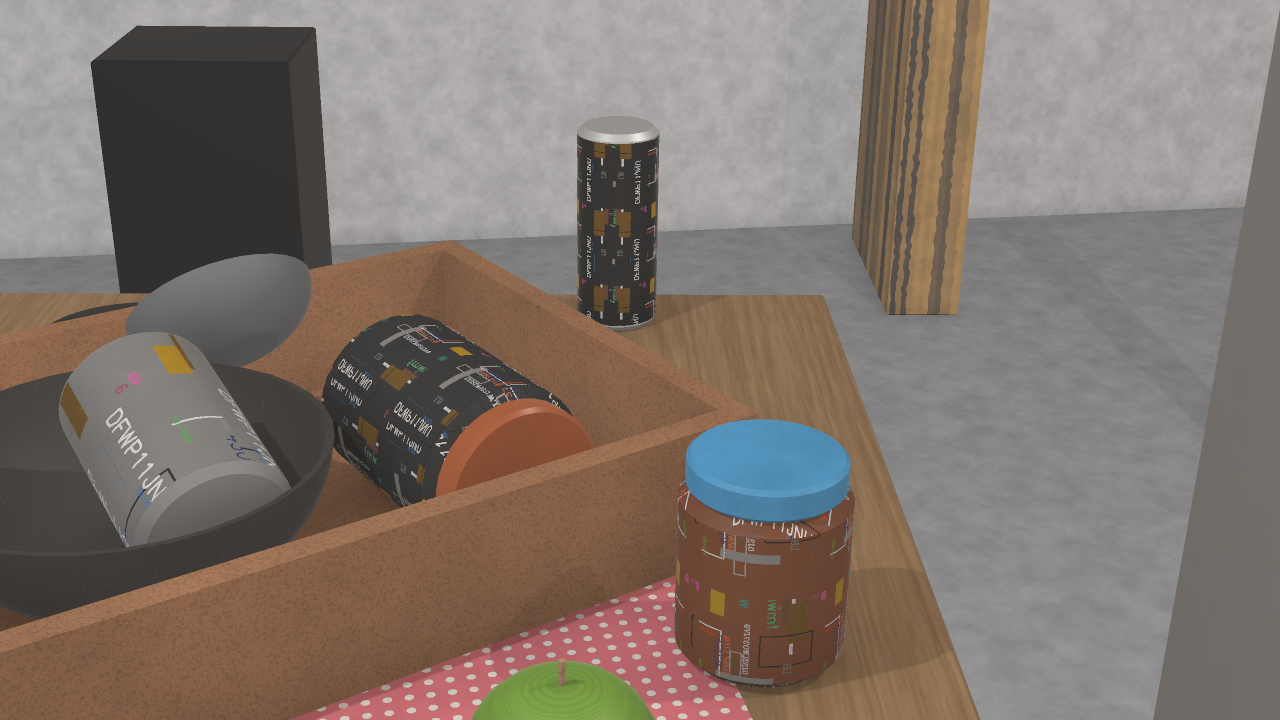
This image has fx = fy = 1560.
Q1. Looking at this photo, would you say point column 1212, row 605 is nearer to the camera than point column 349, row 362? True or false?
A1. false

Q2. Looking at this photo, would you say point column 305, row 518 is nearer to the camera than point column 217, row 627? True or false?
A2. false

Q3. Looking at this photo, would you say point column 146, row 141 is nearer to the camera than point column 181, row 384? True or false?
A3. false

